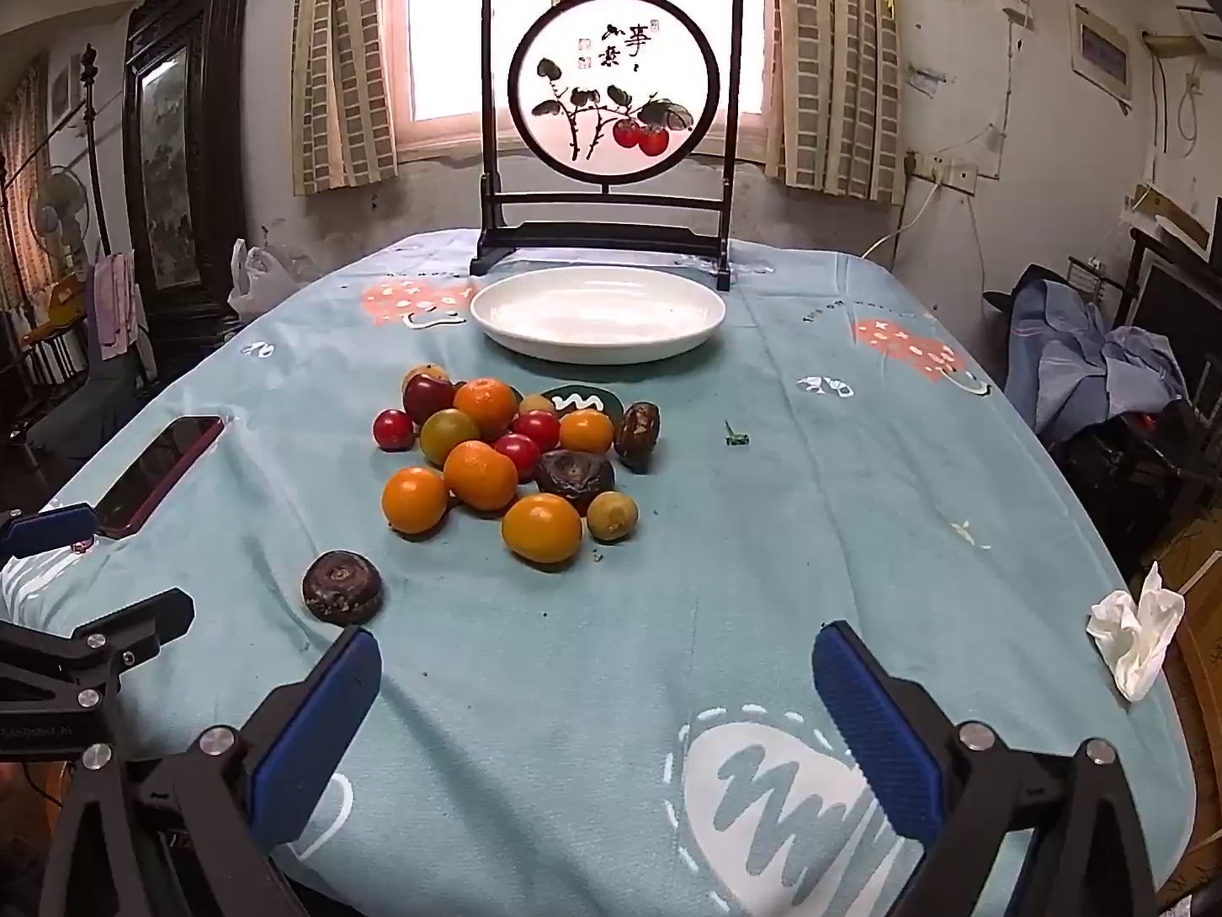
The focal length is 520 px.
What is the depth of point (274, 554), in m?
0.263
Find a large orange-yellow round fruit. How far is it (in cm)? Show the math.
Position in the image: (544, 529)
Edges: (502, 528), (581, 528)
Size in the image = 581 - 502 = 79 px
Actual size ≈ 4.2 cm
Depth = focal length * actual size / size in the image = 520 * 4.2 / 79 = 27.6 cm
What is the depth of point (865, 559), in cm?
26.6
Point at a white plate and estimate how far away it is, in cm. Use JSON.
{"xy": [576, 312], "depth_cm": 54.5}
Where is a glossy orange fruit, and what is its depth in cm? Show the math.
Position in the image: (417, 491)
Edges: (414, 466), (414, 534)
Size in the image = 534 - 466 = 68 px
Actual size ≈ 3.8 cm
Depth = focal length * actual size / size in the image = 520 * 3.8 / 68 = 29.1 cm
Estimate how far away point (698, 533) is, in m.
0.289
